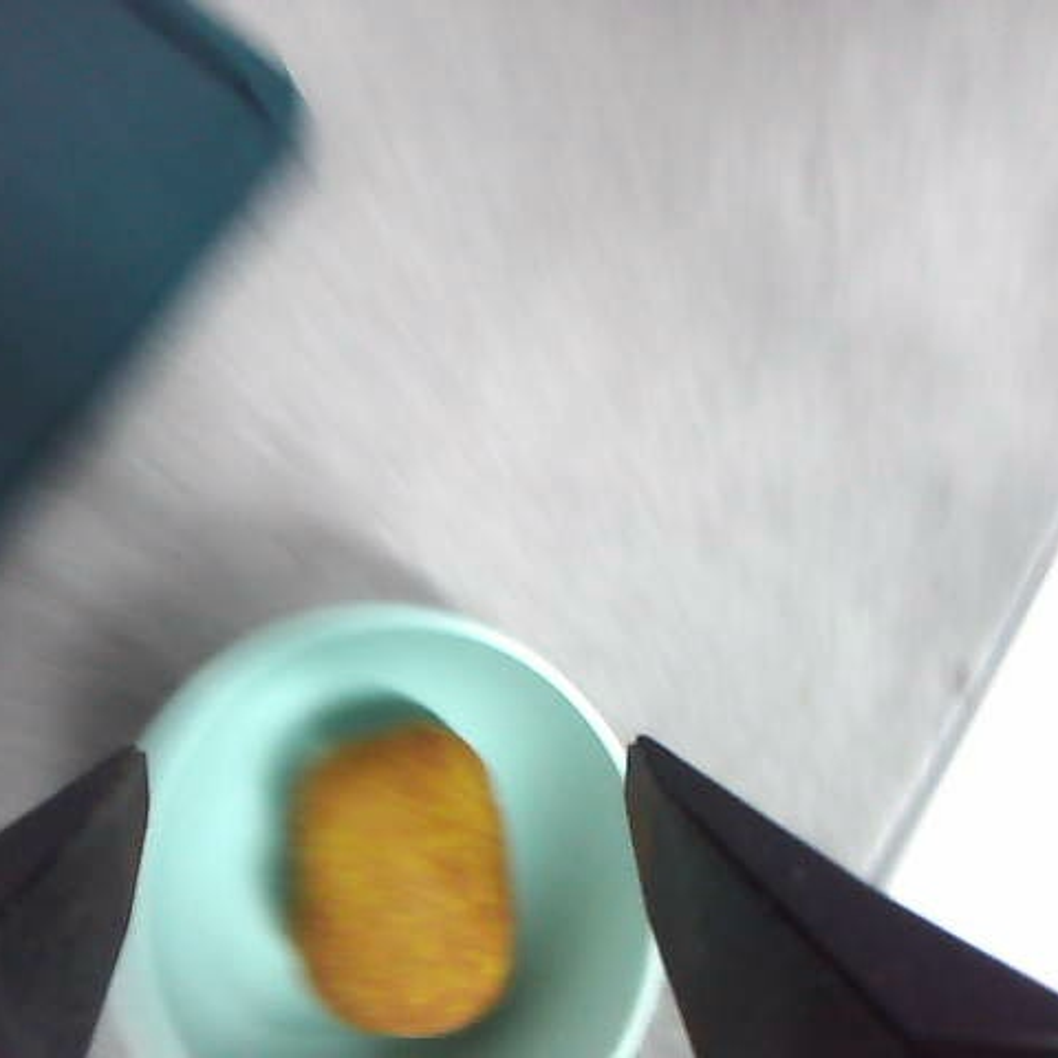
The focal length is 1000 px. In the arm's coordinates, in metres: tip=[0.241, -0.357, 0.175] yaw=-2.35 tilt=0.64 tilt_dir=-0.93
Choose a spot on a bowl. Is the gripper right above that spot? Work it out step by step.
Bowl: at (210, 975)
Spot straight below the gripper: (340, 792)
Offset right in the image ~ -0.031 m
Offset up in the image ~ -0.043 m
Image right, in the arm's axes = (cos(yaw), sin(yaw)) = (cos(-2.35), sin(-2.35)) = (-0.703, -0.711)
Image up, in the arm's axes = (-sin(yaw), cos(yaw)) = (0.711, -0.703)
Move = offset right * image right + offset up * image up = -0.031 * (-0.703, -0.711) + (-0.043) * (0.711, -0.703) = (-0.009, 0.052) m
Goal = tip + move = (0.241, -0.357) + (-0.009, 0.052) = (0.232, -0.305) m
Distance to move = sqrt((-0.009)**2 + 0.052**2) = 0.053 m
Lined up (within 0.02 m)? 0.053 >= 0.02, so no
